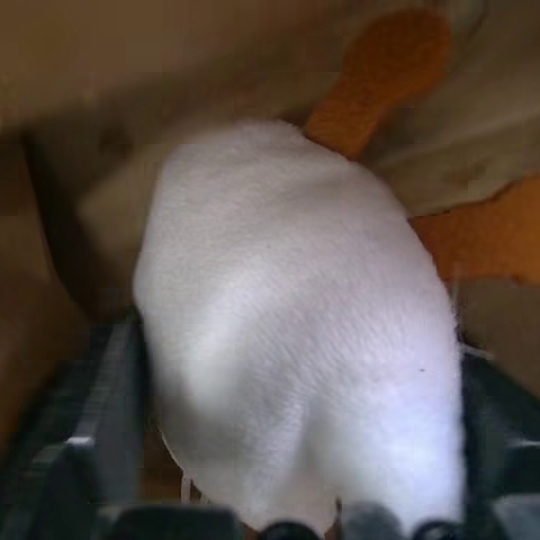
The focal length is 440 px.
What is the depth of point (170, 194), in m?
0.097
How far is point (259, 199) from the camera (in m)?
0.083
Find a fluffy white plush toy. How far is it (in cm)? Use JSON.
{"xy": [289, 315], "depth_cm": 6.6}
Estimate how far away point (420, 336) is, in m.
0.063
